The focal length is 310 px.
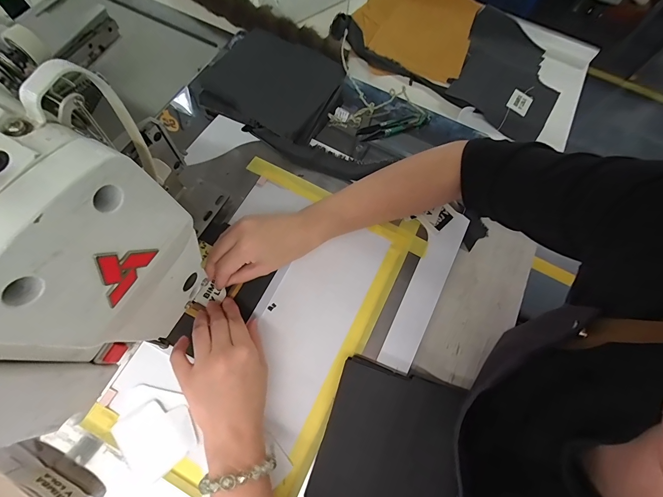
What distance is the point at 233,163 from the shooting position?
431 mm

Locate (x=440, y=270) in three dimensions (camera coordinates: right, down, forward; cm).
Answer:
(14.2, 2.8, 40.8)

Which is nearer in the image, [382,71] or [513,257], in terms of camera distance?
[513,257]

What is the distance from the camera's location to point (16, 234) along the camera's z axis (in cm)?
11.6

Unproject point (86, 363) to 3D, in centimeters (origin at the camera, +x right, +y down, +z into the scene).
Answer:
(-15.7, 7.4, 19.8)

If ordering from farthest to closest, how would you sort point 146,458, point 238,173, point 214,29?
point 214,29, point 238,173, point 146,458

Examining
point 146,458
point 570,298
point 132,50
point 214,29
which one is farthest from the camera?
point 214,29

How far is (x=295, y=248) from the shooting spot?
0.344 m

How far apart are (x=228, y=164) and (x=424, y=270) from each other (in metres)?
0.300

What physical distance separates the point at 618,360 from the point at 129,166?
12.57 inches

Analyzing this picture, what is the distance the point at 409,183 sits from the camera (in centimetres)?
35.1

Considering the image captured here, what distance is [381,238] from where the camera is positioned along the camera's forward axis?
41.2cm

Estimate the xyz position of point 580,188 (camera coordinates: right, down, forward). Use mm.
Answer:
(205, -49, 260)

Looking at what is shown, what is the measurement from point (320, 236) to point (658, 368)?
275mm

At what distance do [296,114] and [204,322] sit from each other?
314mm

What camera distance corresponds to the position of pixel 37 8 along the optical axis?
50.8 cm

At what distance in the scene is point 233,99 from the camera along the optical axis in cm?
43.7

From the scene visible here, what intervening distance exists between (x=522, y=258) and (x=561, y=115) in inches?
13.52

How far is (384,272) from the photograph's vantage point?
1.287ft

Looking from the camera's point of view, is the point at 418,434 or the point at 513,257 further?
the point at 513,257

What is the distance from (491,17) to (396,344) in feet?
2.050

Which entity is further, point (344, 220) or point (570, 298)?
point (344, 220)

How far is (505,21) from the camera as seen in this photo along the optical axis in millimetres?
584
